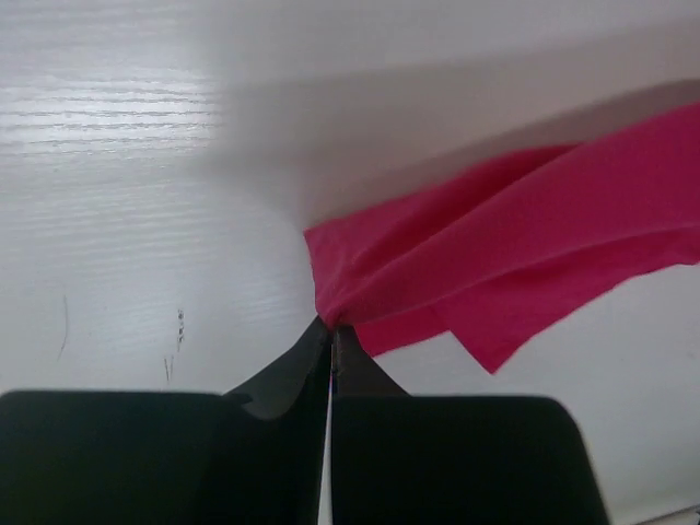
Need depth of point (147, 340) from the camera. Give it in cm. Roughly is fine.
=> 23
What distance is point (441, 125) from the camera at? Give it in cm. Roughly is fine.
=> 22
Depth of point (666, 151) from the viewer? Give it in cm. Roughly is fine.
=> 20
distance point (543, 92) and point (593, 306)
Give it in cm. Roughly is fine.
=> 15
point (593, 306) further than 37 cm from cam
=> no
